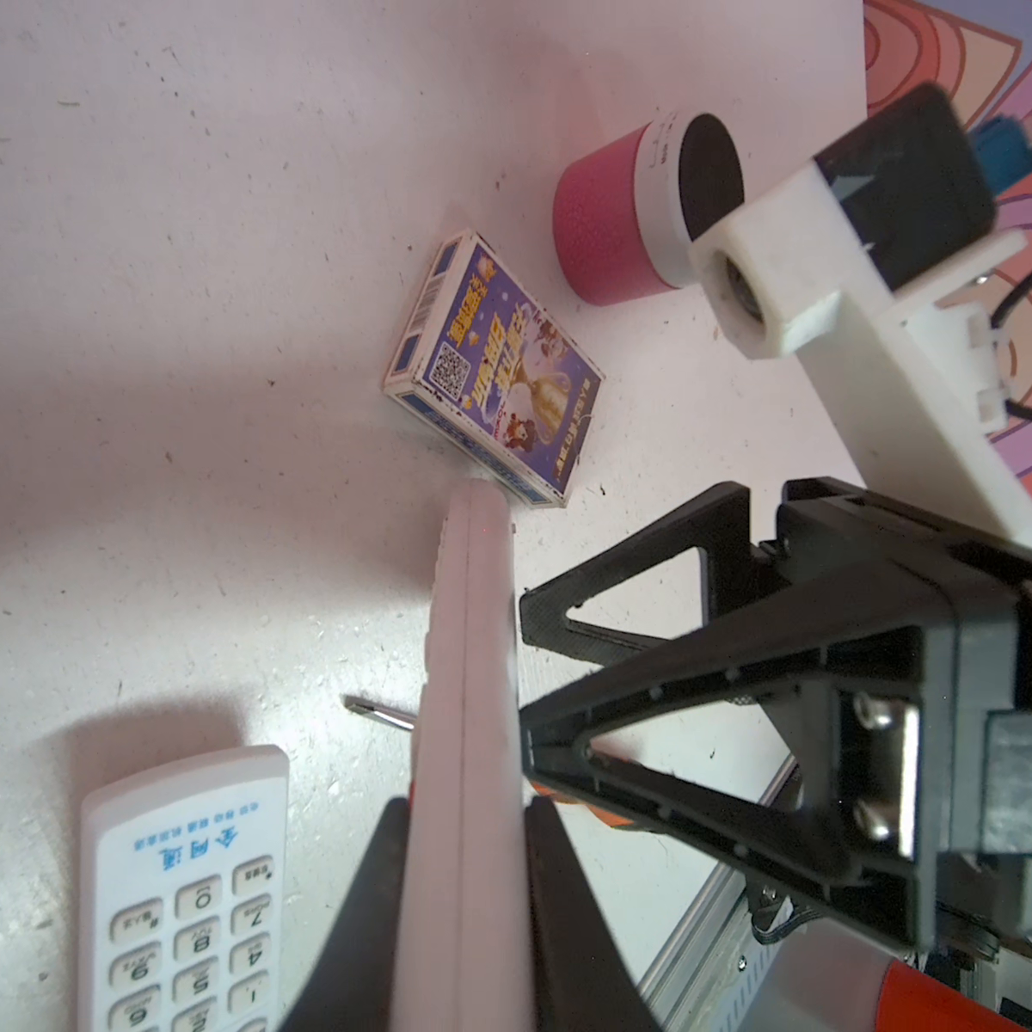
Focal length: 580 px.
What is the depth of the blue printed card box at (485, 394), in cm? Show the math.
Physical size: about 6.3 cm
Opposite edges: (450, 441), (548, 314)
Size in pixels = sqrt((548 - 450)^2 + (441 - 314)^2) = 160 px
Distance from the camera = focal length * physical size / size in pixels = 580 * 6.3 / 160 = 22.8 cm
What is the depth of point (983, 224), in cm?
11.0
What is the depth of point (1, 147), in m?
0.131
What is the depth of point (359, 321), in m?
0.193
